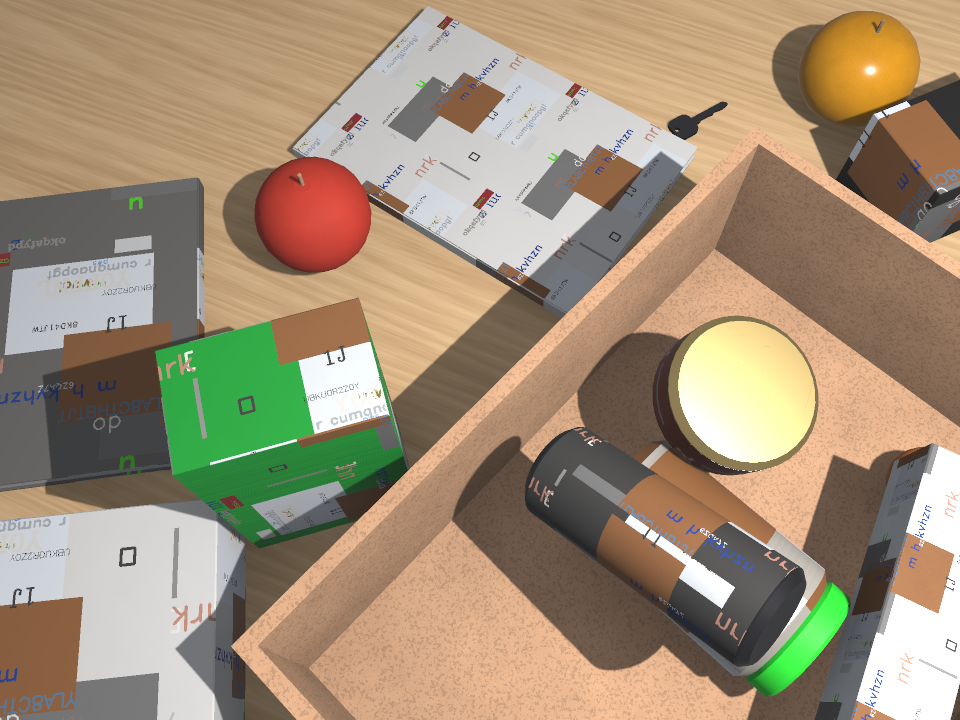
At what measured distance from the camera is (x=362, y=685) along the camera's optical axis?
0.509 meters

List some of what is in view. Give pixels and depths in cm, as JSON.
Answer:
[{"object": "key", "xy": [691, 124], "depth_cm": 66.5}, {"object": "box", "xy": [283, 423], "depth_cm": 41.0}]

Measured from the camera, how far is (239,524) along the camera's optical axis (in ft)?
1.615

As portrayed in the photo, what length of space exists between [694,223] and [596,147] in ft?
0.501

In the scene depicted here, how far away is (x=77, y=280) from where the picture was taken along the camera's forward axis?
612mm

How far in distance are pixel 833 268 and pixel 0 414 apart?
0.534 metres

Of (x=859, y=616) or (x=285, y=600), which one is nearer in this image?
(x=285, y=600)

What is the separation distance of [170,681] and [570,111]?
466mm

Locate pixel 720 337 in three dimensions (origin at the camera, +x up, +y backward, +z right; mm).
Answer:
(12, -478, 130)

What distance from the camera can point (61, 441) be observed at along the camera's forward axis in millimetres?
564

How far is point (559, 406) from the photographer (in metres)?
0.569

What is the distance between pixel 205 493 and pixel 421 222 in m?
0.268

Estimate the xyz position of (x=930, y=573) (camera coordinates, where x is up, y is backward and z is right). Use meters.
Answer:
(-0.105, -0.437, 0.222)

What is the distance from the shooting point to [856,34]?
0.606 metres

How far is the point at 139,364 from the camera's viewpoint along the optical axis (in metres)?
0.585

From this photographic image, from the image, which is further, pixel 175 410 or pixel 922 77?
pixel 922 77

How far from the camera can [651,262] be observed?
0.504 meters

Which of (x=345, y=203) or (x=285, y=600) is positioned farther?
(x=345, y=203)
